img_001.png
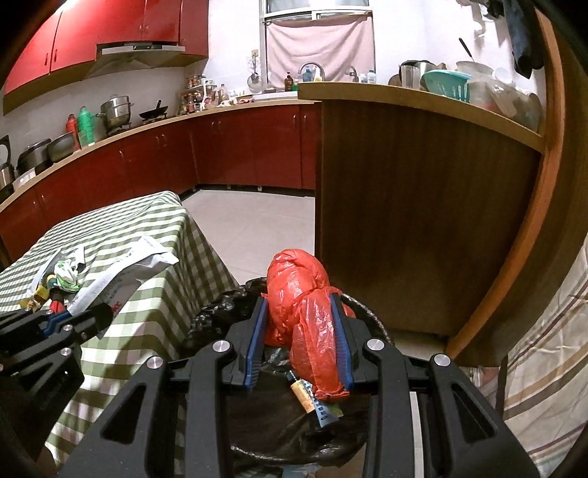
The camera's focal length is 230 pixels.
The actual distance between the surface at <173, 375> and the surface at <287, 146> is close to 1.651 m.
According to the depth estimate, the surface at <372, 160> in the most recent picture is 0.427 m from the camera.
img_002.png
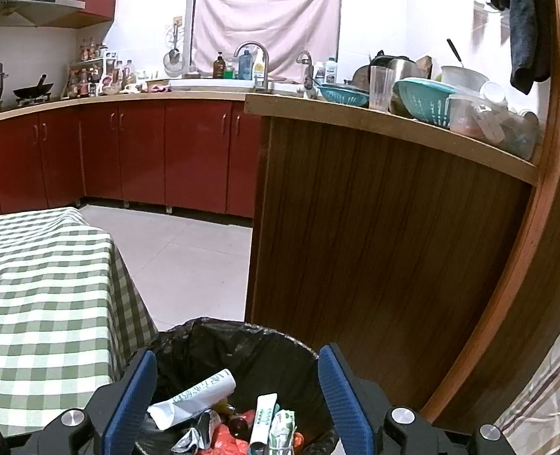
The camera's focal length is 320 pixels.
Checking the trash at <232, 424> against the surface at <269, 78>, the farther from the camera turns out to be the surface at <269, 78>.
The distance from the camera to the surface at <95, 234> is 0.395 m.
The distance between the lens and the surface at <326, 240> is 0.624 m.
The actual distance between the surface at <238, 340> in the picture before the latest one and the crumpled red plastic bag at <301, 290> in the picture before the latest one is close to 0.043 m.
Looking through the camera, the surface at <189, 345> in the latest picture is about 0.342 m away.
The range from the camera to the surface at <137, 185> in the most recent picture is 1.858 m.
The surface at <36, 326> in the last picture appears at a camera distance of 0.217 m.
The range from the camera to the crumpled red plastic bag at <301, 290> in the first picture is 0.114 m.
